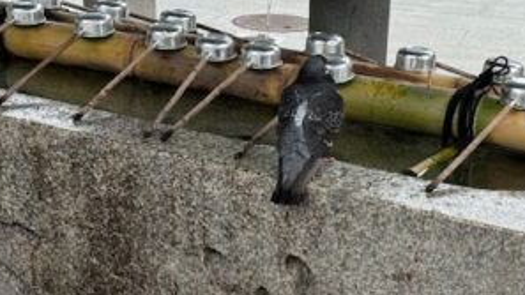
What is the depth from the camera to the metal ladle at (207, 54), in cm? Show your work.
Edge pixels: (144, 134), (235, 43)
Real span across the view ≈ 31.9 cm
Apparent span = √((235 - 144)² + (134 - 43)²) = 129 px
Focal length ≈ 1080 px
Distance = focal length · real span / apparent span = 1080 · 31.9 / 129 = 267.1 cm
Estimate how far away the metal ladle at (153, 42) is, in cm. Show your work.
Edge pixels: (72, 116), (184, 36)
Real span across the view ≈ 35.1 cm
Apparent span = √((184 - 72)² + (116 - 36)²) = 138 px
Distance = focal length · real span / apparent span = 1080 · 35.1 / 138 = 274.7 cm
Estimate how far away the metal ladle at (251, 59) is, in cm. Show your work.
Edge pixels: (162, 133), (281, 53)
Real span across the view ≈ 35.1 cm
Apparent span = √((281 - 162)² + (133 - 53)²) = 143 px
Distance = focal length · real span / apparent span = 1080 · 35.1 / 143 = 265.1 cm
